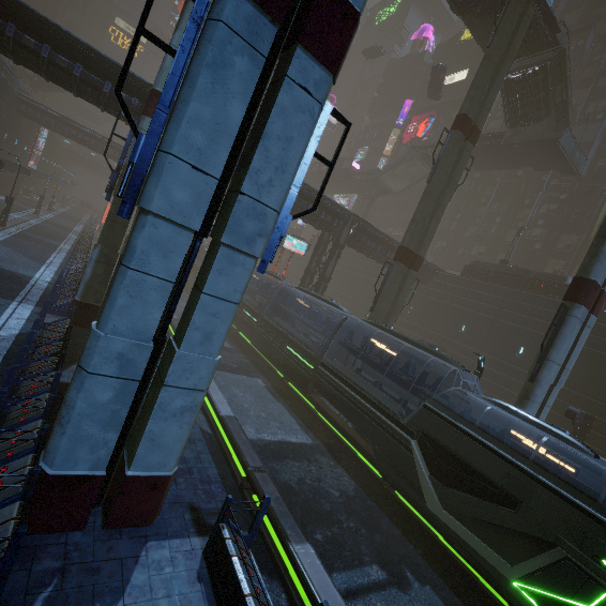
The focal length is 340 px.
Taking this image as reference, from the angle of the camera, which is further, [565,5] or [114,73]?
[565,5]

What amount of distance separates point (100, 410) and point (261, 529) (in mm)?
5871

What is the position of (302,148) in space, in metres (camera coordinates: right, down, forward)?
(0.01, -2.73, 6.18)

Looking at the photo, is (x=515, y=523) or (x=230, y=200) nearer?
(x=230, y=200)

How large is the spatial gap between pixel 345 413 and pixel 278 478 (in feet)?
15.5

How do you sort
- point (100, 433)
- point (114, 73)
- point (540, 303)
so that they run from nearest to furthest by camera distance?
point (100, 433) → point (114, 73) → point (540, 303)

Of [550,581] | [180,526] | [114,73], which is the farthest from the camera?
[114,73]

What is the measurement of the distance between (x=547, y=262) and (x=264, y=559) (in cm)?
4220

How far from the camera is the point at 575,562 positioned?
8.09 m

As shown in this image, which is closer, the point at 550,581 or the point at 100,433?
the point at 100,433

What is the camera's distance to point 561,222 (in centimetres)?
3721

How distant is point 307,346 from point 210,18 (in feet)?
56.1

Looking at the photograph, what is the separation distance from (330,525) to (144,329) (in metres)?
8.82

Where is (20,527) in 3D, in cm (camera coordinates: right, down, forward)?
(-364, 291, 450)

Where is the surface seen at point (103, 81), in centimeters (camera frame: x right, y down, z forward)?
(-1052, -1168, 1909)

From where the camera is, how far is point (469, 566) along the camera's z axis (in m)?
10.7

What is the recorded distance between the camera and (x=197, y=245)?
20.5 ft

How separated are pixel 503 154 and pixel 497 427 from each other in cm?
3425

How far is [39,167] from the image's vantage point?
212 feet

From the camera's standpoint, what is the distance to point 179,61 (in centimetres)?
528

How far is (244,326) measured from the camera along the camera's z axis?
89.1 ft

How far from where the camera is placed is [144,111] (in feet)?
46.3

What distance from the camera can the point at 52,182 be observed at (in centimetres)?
7727
